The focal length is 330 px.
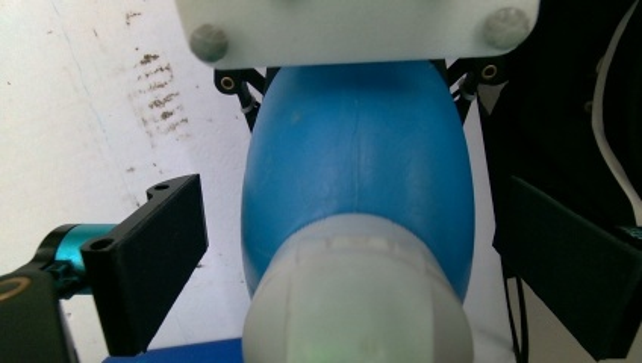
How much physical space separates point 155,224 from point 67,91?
27.9 cm

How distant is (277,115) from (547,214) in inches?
3.01

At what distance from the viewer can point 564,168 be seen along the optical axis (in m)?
0.342

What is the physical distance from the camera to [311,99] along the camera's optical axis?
93 millimetres

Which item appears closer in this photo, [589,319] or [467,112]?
[589,319]

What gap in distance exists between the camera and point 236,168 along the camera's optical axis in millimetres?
276

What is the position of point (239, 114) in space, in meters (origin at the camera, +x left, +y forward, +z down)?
(0.066, 0.265, -0.055)

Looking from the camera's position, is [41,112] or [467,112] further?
[41,112]

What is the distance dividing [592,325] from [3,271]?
0.455 m

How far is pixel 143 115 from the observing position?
0.273m

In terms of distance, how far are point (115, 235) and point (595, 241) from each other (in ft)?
0.324

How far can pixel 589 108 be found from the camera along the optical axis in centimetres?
33.1

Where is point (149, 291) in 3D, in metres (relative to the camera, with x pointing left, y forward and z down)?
(0.038, 0.073, 0.024)

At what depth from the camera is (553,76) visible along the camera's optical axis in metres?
0.328

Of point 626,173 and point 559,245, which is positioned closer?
point 559,245

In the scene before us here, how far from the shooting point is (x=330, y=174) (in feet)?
0.287

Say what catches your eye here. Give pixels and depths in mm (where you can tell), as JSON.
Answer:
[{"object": "bottle", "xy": [356, 152], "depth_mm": 88}, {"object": "pale translucent cap", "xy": [356, 295]}]

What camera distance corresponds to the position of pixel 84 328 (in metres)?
0.330
